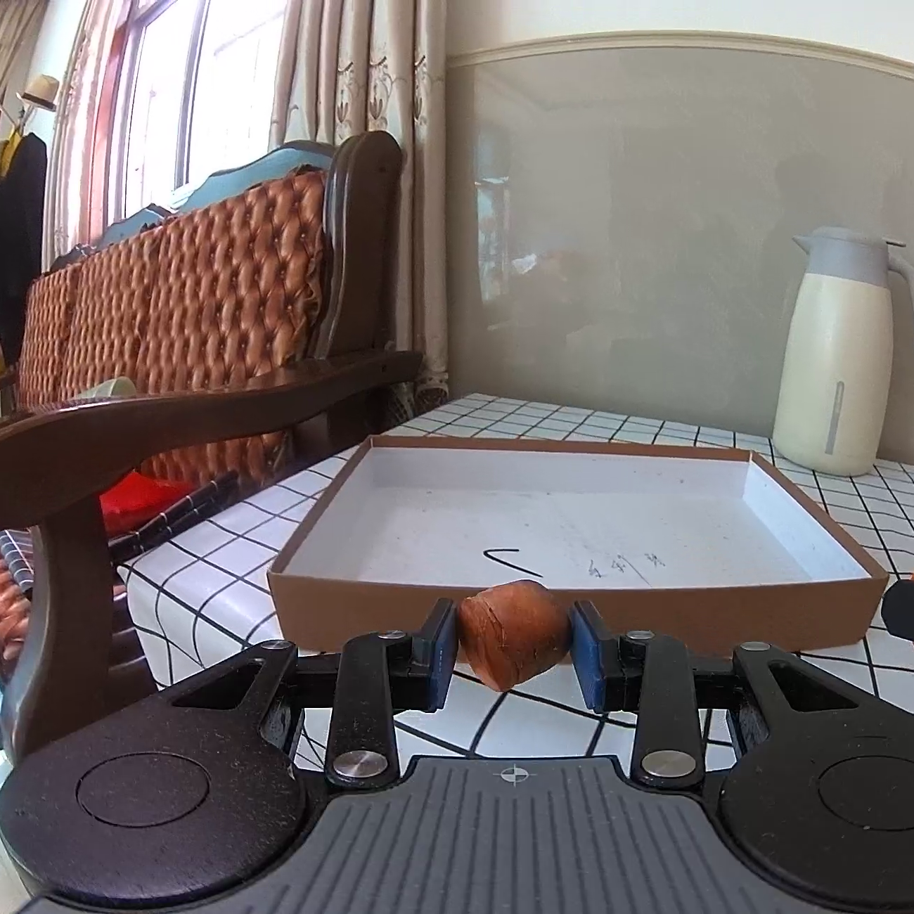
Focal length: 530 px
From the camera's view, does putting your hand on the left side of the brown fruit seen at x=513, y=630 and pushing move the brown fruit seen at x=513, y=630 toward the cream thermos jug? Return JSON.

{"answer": "yes"}

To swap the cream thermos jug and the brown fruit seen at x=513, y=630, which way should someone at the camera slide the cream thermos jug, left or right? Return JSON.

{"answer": "left"}

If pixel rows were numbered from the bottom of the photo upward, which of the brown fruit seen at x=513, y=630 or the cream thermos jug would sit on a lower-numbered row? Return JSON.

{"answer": "the brown fruit"}

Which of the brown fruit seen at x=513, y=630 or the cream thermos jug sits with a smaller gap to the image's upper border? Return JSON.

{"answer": "the cream thermos jug"}

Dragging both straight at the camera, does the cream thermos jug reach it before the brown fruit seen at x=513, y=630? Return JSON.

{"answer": "no"}

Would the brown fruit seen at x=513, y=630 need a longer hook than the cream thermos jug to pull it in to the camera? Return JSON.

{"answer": "no"}

